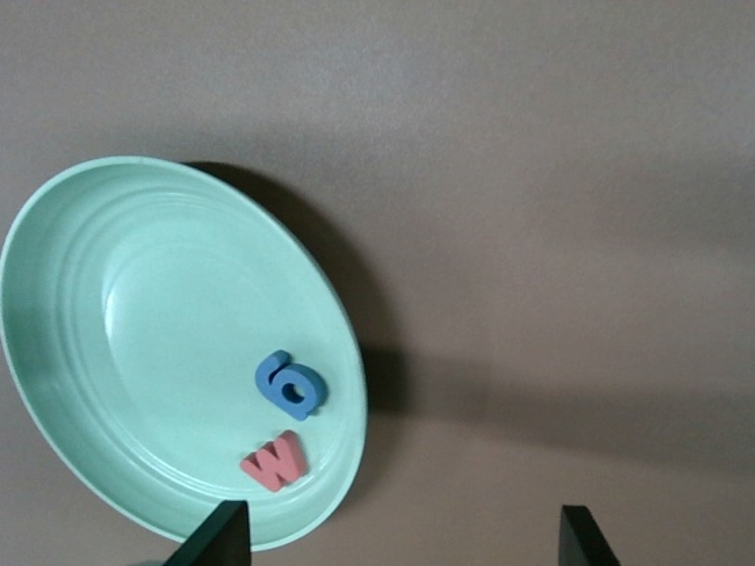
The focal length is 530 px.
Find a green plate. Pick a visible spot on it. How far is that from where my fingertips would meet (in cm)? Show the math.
Where the fingertips would meet: pixel (405, 530), depth ≈ 16.4 cm
Green plate: pixel (152, 285), depth ≈ 26.1 cm
Ahead = object depth − fingertip depth = 26.1 − 16.4 = 9.7 cm
Right of the fingertips ≈ -13.2 cm
Down from the fingertips ≈ -8.5 cm
Distance = √(ahead² + right² + down²) = √(9.7² + (-13.2)² + (-8.5)²) = 18.5 cm
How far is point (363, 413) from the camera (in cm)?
22.1
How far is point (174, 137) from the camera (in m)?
0.235
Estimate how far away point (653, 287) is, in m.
0.207
